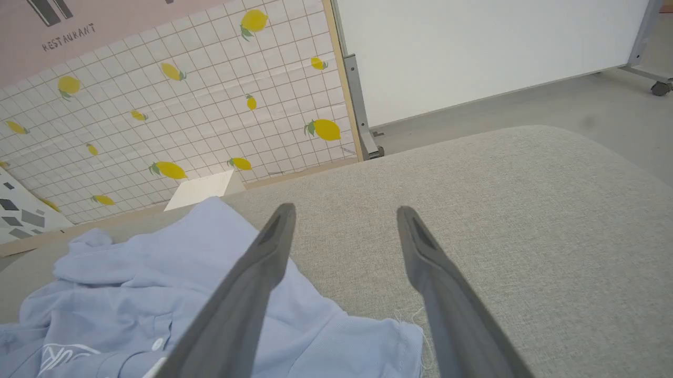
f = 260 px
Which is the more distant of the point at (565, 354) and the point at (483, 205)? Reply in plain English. The farther one is the point at (483, 205).
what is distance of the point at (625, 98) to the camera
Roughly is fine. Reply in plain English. Estimated at 84 cm.
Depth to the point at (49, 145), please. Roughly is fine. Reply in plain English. That's 78 cm.
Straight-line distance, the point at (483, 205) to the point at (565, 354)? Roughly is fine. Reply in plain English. Best guess: 15 cm.
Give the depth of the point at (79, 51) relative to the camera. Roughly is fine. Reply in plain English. It's roughly 63 cm from the lens.
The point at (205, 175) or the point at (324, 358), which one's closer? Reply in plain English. Should be the point at (324, 358).
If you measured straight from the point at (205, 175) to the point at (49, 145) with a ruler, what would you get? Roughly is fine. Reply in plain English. Roughly 48 cm in a straight line.
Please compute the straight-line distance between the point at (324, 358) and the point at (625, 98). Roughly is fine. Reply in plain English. Around 128 cm.
